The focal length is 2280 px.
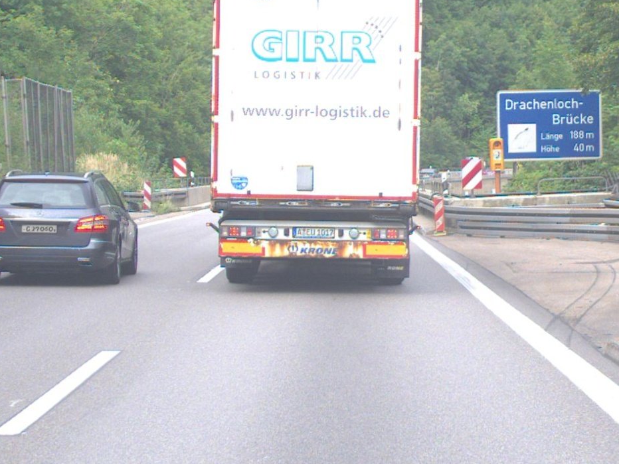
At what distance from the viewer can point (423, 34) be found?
1058 inches

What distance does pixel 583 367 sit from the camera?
17.5 meters

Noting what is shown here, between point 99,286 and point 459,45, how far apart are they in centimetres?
544

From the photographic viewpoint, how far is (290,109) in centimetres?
2694

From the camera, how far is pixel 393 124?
1059 inches

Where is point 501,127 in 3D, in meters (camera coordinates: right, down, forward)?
(4.85, -2.63, 57.53)

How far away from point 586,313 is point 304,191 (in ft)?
14.4

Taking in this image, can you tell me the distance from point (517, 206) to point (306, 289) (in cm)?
2580

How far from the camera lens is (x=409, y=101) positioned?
26910 mm

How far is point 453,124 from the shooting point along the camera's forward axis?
1065 inches

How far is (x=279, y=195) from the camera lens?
2696 cm

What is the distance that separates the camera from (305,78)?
26.9m

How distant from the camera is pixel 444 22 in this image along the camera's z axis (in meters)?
26.5

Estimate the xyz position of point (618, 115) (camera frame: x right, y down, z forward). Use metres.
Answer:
(8.84, -3.32, 65.04)

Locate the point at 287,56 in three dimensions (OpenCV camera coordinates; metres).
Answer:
(-0.26, -2.06, 26.93)

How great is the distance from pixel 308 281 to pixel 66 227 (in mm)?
3682
